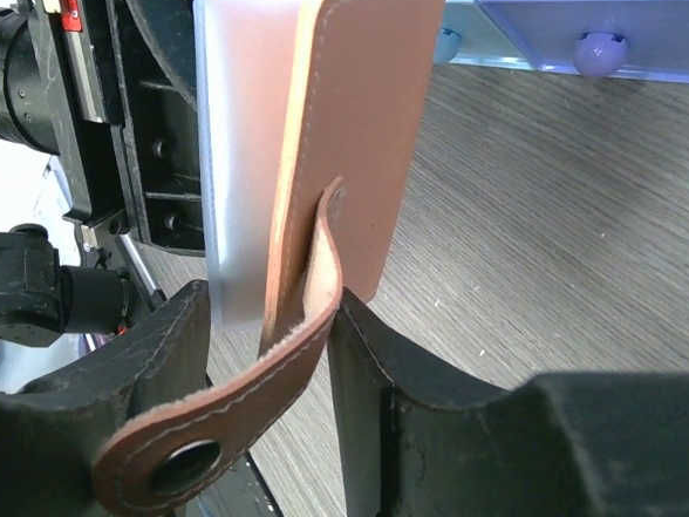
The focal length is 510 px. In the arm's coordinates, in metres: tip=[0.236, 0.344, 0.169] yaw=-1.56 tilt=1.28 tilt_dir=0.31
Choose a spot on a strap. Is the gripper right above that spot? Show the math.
Strap: pixel (246, 405)
Spot straight below the gripper: (484, 330)
Gap right in the picture ~ 0.044 m (as if seen from straight overhead; perspective puts the point's pixel left of the landing spot)
Gap up in the picture ~ -0.027 m
Picture right, in the arm's axes = (cos(yaw), sin(yaw)) = (cos(-1.56), sin(-1.56)) = (0.011, -1.000)
Picture up, in the arm's axes = (-sin(yaw), cos(yaw)) = (1.000, 0.011)
Move = gap right * picture right + gap up * picture up = 0.044 * (0.011, -1.000) + (-0.027) * (1.000, 0.011) = (-0.027, -0.044) m
Target = tip + move = (0.236, 0.344) + (-0.027, -0.044) = (0.209, 0.300) m
Distance to move = sqrt((-0.027)**2 + (-0.044)**2) = 0.052 m
Lined up (within 0.02 m)? 0.052 >= 0.02, so no
